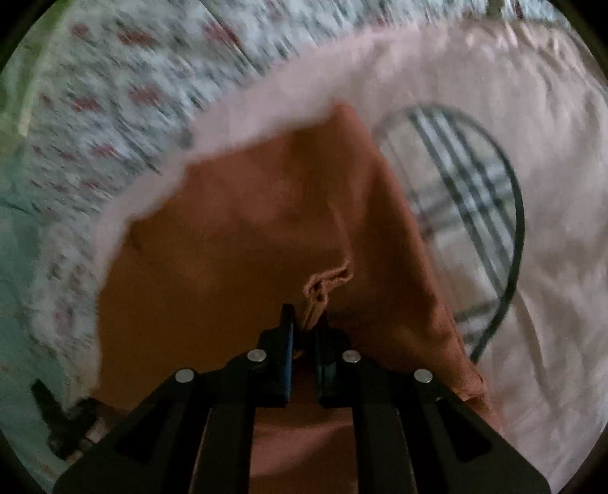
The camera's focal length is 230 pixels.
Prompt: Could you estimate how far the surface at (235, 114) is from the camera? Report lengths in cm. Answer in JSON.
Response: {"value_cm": 24}

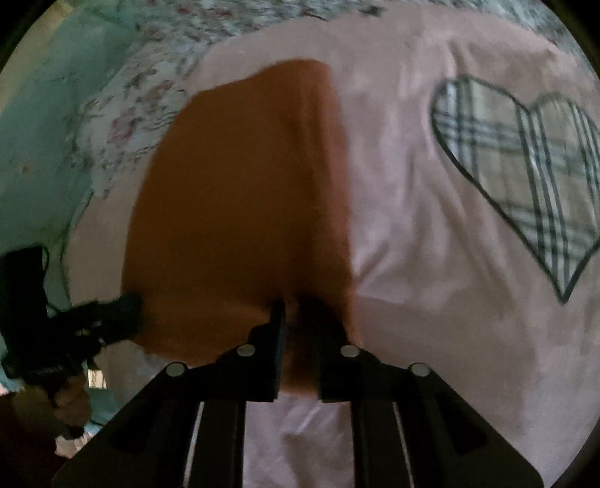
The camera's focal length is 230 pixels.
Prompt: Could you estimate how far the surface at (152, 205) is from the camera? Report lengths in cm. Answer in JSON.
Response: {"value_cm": 20}

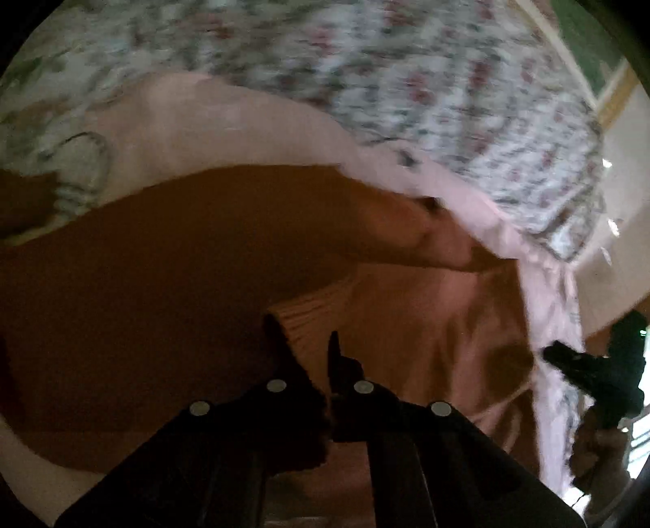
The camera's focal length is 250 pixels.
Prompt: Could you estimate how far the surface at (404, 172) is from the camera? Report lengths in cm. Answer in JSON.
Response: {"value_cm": 27}

